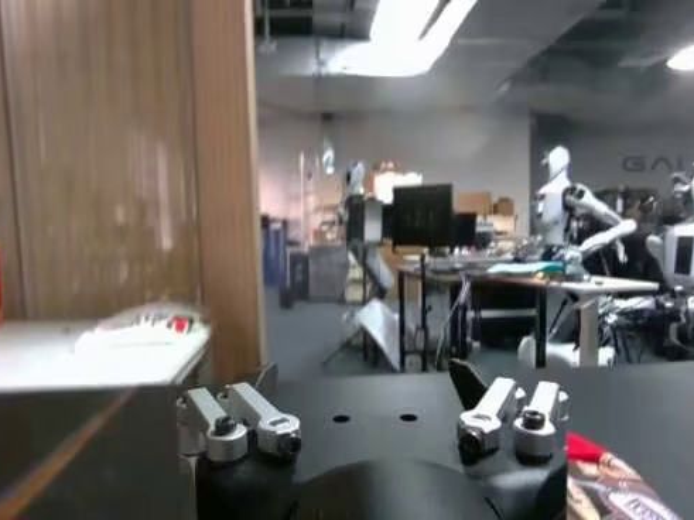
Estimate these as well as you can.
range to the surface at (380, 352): 3.65 m
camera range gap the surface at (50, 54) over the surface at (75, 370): 0.50 m
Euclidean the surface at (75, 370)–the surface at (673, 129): 8.41 m
